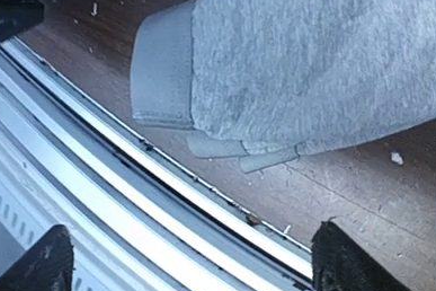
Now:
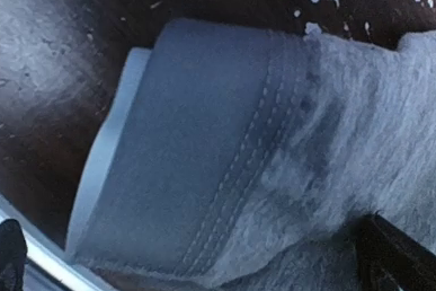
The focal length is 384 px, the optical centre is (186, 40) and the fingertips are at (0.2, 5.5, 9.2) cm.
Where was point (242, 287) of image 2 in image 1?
[216, 129]
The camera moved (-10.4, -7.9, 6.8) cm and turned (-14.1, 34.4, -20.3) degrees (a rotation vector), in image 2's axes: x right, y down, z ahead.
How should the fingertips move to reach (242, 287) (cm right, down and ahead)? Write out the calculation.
Same point in image 1: (216, 129)
Lens distortion: too large to triangulate
Depth by eye ≈ 8.4 cm
Right of the camera ≈ 1.4 cm
Down from the camera ≈ 6.3 cm
From the fingertips = (right, down, depth) − fingertips = (1.4, 6.3, 8.4) − (0.2, 5.5, 9.2) = (1.2, 0.8, -0.8) cm
If I closed now, would that point be between the fingertips? yes
